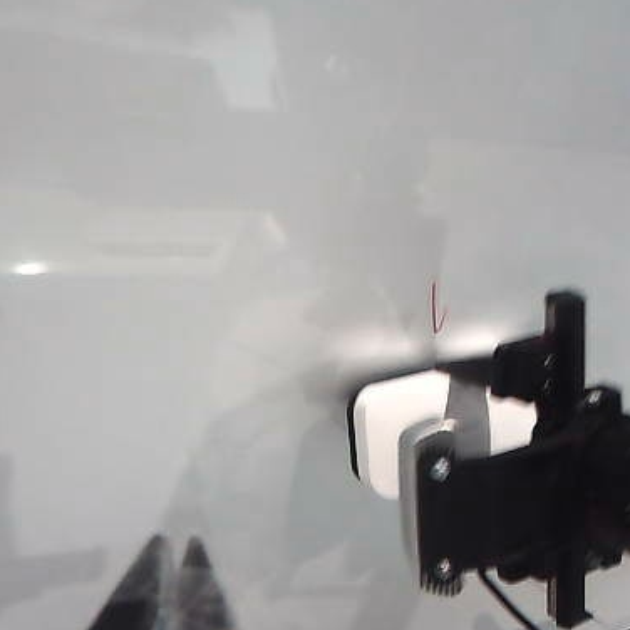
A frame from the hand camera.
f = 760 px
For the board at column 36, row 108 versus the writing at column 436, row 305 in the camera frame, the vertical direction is up.
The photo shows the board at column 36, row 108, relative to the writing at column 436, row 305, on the left.
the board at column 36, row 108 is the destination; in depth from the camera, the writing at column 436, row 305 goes closer
